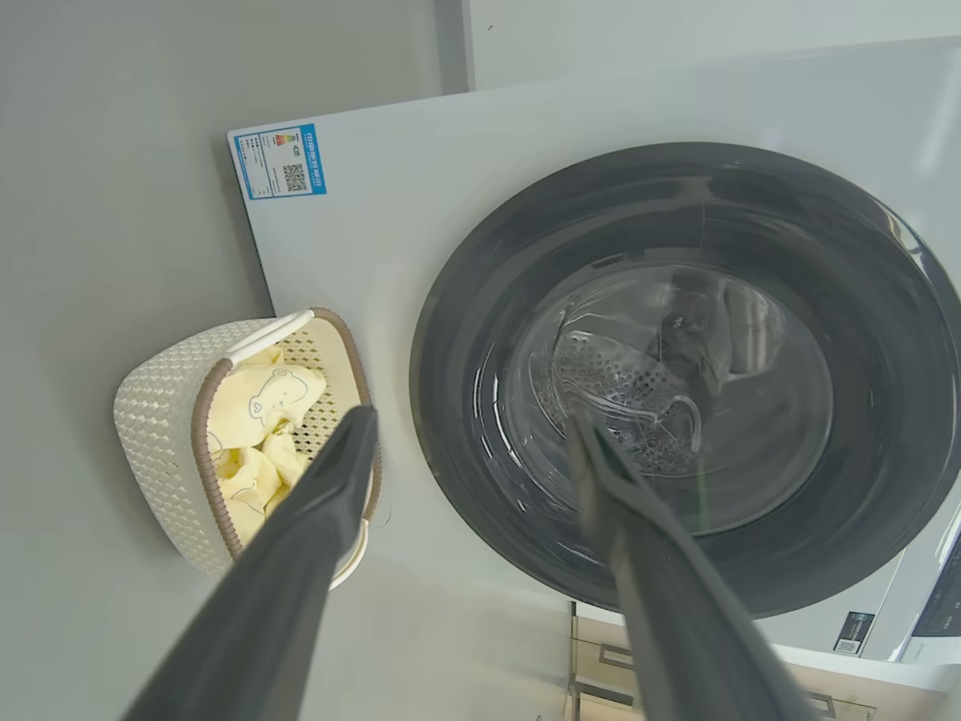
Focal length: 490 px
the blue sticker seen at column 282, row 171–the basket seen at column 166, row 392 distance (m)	0.249
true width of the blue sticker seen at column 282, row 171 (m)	0.065
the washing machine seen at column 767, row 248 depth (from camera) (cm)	38.0
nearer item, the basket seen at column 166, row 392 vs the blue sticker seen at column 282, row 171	basket
